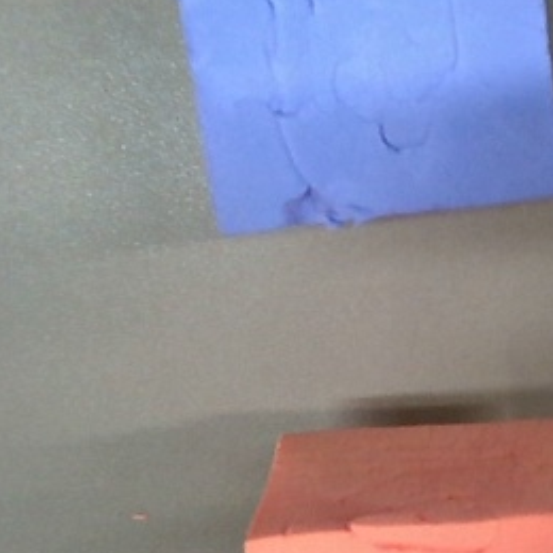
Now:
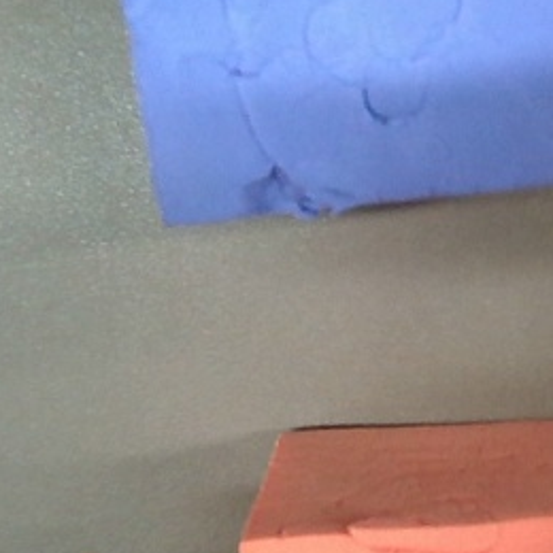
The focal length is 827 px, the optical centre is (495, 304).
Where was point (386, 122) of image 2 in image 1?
[398, 151]
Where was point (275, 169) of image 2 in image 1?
[309, 189]
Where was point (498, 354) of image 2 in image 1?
[493, 339]
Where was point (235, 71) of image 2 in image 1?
[277, 111]
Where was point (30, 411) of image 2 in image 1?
[90, 390]
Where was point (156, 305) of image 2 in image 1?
[198, 298]
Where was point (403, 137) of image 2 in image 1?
[411, 162]
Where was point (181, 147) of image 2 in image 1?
[235, 172]
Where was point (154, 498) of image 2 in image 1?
[196, 465]
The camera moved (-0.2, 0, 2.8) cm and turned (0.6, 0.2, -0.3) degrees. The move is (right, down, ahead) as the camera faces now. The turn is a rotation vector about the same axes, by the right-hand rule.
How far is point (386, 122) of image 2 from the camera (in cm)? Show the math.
Same point in image 1: (398, 151)
Lens distortion: small
With the camera's turn undone = (398, 151) rotated by (-0.6, -0.2, 0.3) degrees = (396, 159)
Disparity in y = 159 - 122 = 37 px
Pixels from centre = 159 - 304 = -145 px
Depth = (focal length * move down - pixels from centre * move ahead) / disparity = (827 * 0 - (-145) * 2.8) / 37 = (0 - (-406)) / 37 = 406 / 37 = 11.0 cm
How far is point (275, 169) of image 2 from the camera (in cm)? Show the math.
Same point in image 1: (309, 189)
Lens distortion: small
With the camera's turn undone = (309, 189) rotated by (-0.6, -0.2, 0.3) degrees = (307, 197)
Disparity in x = 307 - 275 = 32 px
Pixels from centre = 307 - 495 = -188 px
Depth = (focal length * move right - pixels from centre * move ahead) / disparity = (827 * (-0.2) - (-188) * 2.8) / 32 = (-165.4 - (-526.4)) / 32 = 361 / 32 = 11.3 cm
